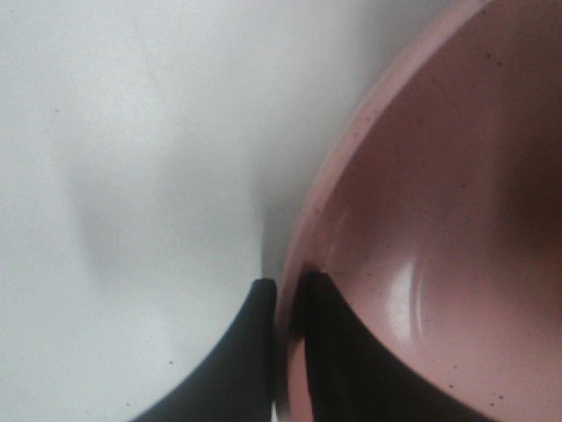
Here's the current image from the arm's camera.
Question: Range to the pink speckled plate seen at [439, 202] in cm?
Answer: About 11.6 centimeters

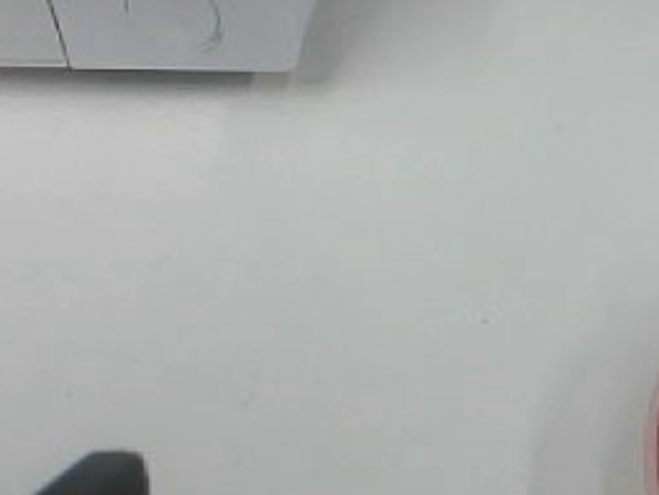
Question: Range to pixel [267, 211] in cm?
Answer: About 47.4 centimeters

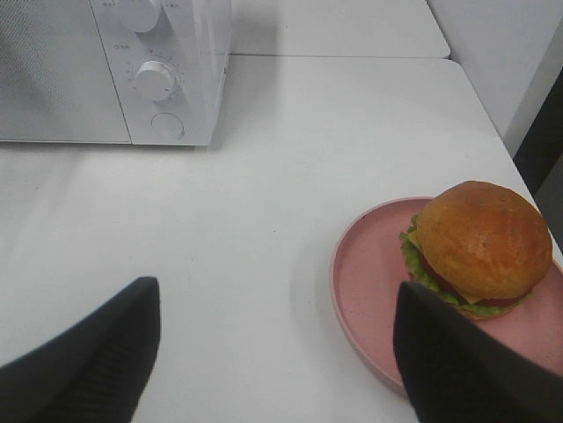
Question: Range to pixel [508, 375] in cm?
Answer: About 7.6 centimeters

